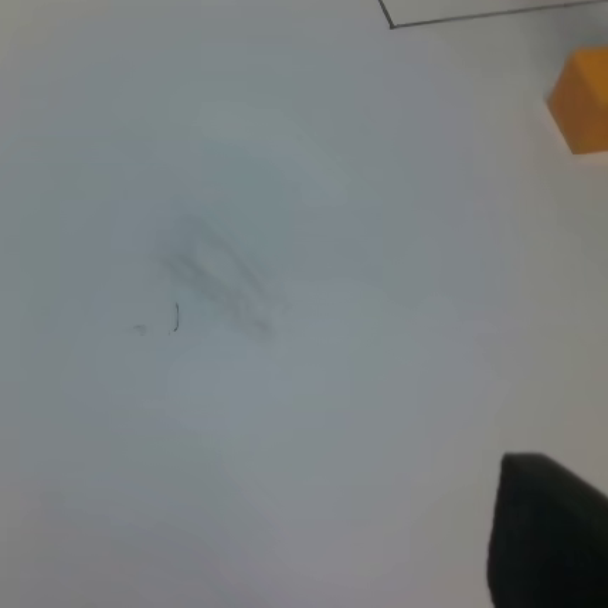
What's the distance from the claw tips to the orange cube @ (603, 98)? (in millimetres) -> ~393 millimetres.
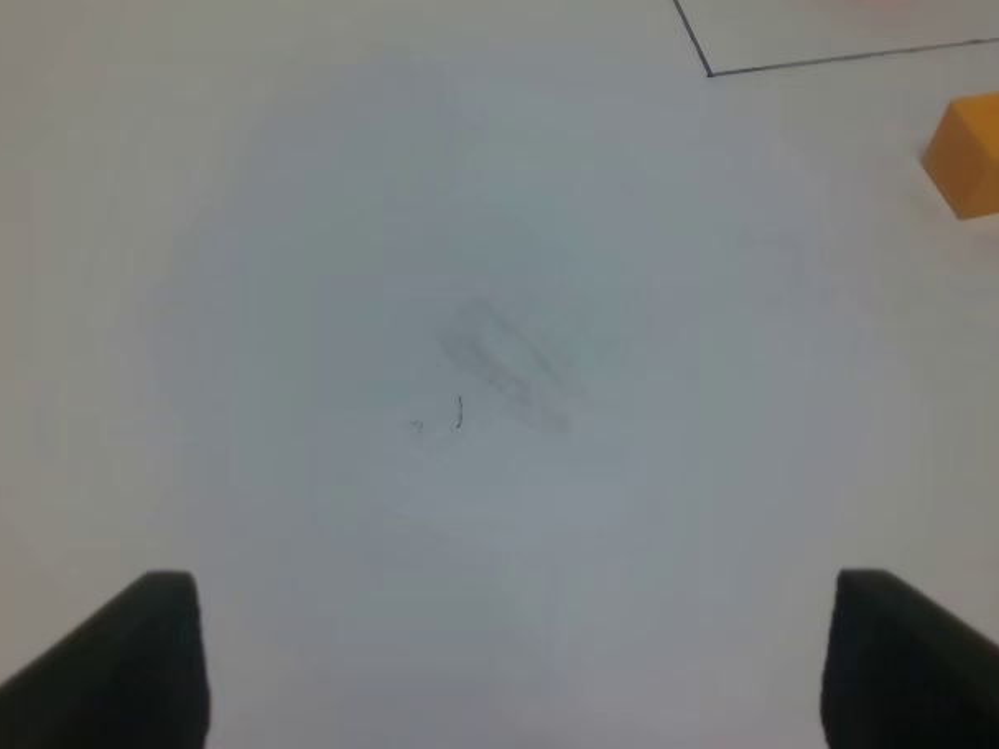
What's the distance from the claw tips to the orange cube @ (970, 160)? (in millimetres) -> ~404 millimetres.
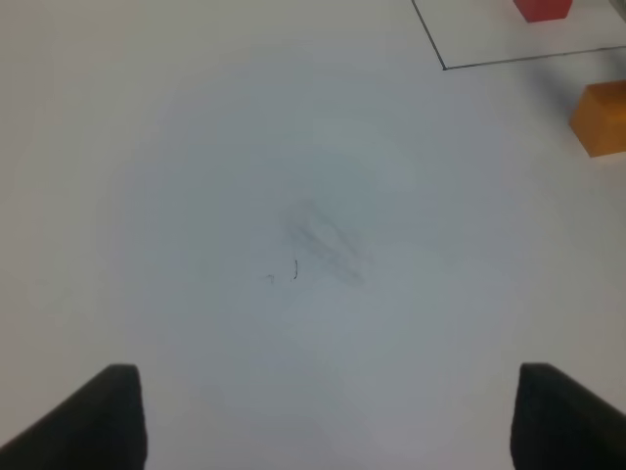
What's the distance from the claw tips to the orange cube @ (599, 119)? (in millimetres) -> ~403 millimetres.
